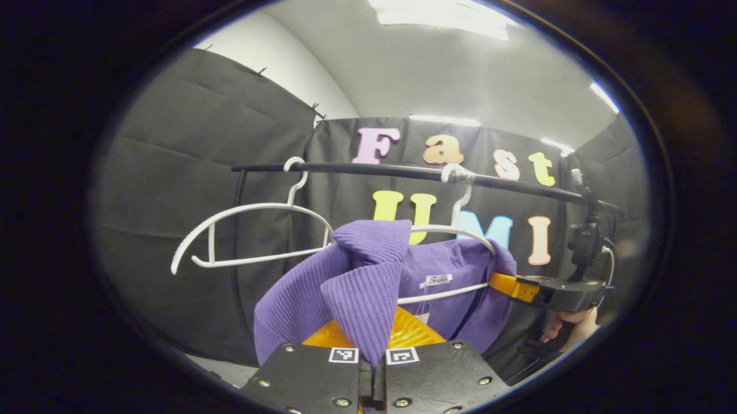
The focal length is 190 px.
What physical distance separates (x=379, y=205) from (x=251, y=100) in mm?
1099

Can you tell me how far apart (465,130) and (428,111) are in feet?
4.71

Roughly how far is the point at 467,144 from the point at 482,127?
0.790 feet

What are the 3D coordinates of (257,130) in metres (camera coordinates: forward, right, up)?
(0.840, -0.660, 0.528)

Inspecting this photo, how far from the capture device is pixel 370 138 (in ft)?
3.63

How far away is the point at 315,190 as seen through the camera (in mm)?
967

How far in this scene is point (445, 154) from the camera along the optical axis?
3.316ft

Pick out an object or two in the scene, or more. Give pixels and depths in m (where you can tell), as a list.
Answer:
- black rail (403,171): 0.255 m
- purple ribbed sweater (368,281)
- empty white hanger (247,236)

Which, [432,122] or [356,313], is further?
[432,122]

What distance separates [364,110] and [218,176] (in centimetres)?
226.7

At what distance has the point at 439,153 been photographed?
1020 mm

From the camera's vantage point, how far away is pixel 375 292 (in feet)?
0.31

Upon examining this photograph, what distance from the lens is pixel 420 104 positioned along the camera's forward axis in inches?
78.63

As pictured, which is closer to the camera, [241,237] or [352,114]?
[241,237]

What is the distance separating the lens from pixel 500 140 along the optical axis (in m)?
0.94

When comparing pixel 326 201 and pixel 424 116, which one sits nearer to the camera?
pixel 326 201

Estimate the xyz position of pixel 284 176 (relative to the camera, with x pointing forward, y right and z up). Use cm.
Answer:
(97.0, -49.3, 21.7)

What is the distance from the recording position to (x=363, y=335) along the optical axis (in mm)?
72
